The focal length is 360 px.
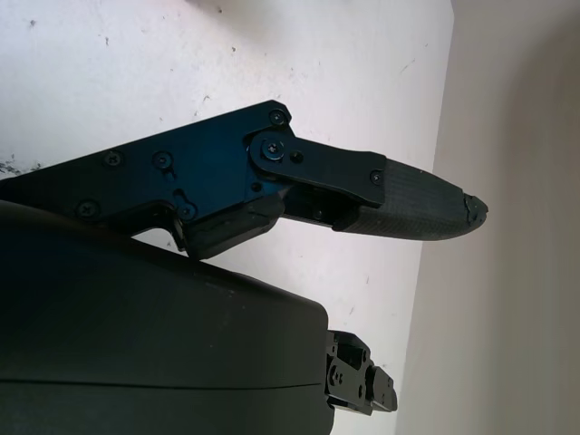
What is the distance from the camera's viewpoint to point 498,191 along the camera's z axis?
0.689 meters

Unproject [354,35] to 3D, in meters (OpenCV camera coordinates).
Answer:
(0.065, -0.209, 0.405)

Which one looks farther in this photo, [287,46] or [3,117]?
[287,46]

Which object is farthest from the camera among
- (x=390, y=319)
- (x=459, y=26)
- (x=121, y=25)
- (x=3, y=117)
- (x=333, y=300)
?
(x=459, y=26)

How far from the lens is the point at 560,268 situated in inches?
23.06

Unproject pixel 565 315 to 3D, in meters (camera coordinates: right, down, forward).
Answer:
(0.426, 0.155, 0.560)

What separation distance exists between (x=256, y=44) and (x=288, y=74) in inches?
1.71

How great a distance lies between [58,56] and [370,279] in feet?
1.299

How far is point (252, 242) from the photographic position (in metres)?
0.274

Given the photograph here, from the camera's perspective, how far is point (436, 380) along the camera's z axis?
60.8cm

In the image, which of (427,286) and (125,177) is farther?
(427,286)

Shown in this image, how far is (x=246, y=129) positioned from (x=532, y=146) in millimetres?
781

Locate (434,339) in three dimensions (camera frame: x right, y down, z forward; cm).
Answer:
(24.2, 21.4, 62.7)

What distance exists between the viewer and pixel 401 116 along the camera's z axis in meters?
0.543

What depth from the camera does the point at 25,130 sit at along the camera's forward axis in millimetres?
152

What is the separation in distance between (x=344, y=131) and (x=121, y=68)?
252 millimetres

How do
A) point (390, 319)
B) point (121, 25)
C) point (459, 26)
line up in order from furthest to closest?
1. point (459, 26)
2. point (390, 319)
3. point (121, 25)

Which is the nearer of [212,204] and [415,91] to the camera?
[212,204]

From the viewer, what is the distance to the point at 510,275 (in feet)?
2.016

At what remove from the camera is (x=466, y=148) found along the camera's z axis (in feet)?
2.467

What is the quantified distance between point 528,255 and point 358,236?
37.8 cm

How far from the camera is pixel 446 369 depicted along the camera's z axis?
60.8cm

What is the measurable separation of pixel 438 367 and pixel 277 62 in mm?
565
